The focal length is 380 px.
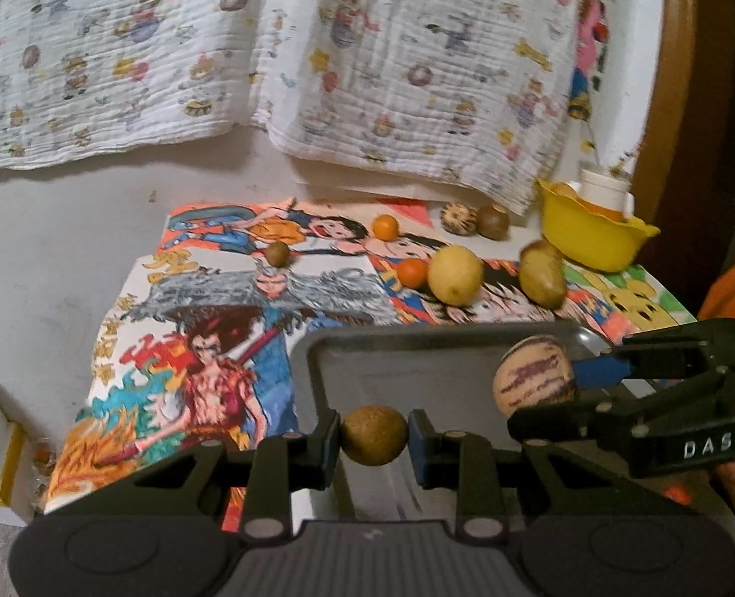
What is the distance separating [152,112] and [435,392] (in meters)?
0.462

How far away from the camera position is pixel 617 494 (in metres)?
0.058

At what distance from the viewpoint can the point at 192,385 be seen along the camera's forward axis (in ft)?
0.726

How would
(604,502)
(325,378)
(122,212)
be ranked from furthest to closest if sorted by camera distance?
(122,212)
(325,378)
(604,502)

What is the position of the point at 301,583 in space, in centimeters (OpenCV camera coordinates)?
(-1.0, 4.1, 4.2)

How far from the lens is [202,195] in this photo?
0.476 meters

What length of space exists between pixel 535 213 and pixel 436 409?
515 millimetres

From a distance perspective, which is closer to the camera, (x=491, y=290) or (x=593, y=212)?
(x=491, y=290)

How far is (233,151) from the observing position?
0.457 metres

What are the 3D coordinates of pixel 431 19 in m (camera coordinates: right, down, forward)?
(0.083, -0.378, 0.393)

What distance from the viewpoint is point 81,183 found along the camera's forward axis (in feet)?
1.321

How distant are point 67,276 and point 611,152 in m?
1.010

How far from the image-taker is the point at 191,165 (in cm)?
44.9

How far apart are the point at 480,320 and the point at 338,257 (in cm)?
16.8

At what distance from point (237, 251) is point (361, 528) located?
1.217 feet

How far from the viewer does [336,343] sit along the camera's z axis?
273mm

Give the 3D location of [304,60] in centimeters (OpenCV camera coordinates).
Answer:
(-7.1, -27.2, 35.8)

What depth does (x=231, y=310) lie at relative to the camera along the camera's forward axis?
11.16 inches

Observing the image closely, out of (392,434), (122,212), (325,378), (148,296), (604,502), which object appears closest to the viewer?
(604,502)

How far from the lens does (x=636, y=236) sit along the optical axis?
44.1cm

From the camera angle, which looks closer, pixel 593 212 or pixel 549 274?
pixel 549 274

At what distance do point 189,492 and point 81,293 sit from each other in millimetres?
609

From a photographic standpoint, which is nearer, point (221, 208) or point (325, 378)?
point (325, 378)
